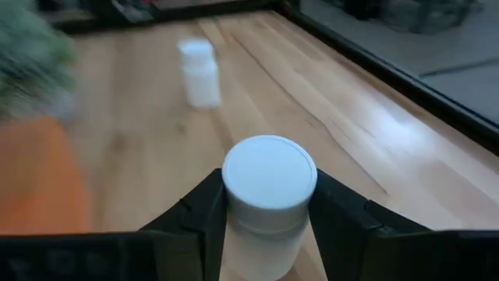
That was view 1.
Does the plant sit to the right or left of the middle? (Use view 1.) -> left
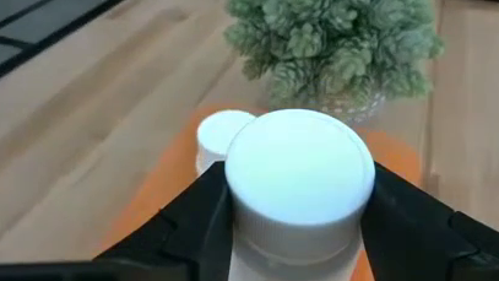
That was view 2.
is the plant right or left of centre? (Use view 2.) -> right
